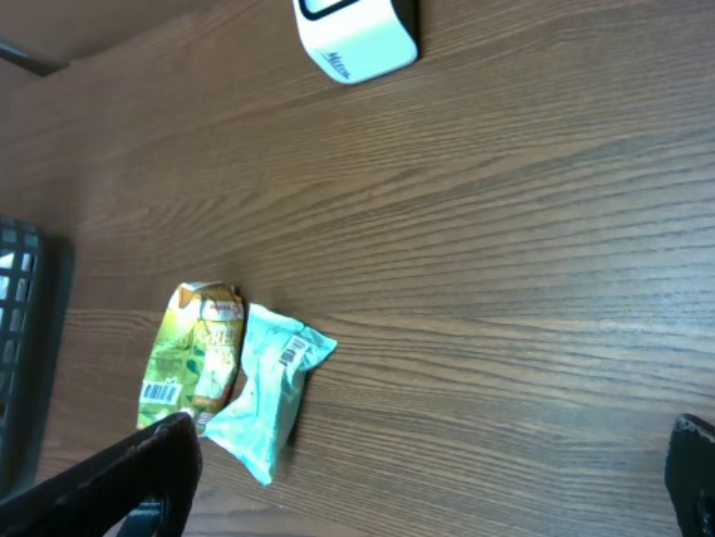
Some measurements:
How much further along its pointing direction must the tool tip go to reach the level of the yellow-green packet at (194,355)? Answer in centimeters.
About 27.8 cm.
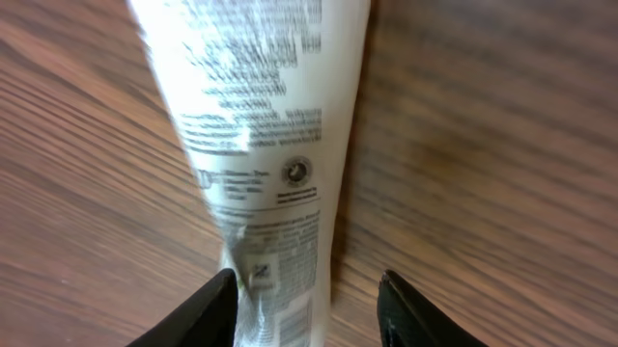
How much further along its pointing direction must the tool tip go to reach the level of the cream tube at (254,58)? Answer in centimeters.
About 0.7 cm.
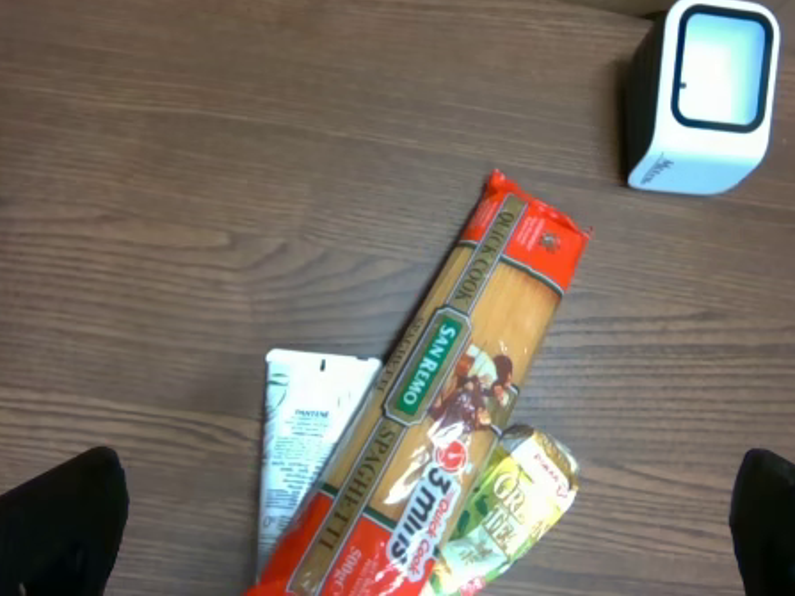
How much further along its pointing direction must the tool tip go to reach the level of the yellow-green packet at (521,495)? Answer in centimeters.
About 17.9 cm.
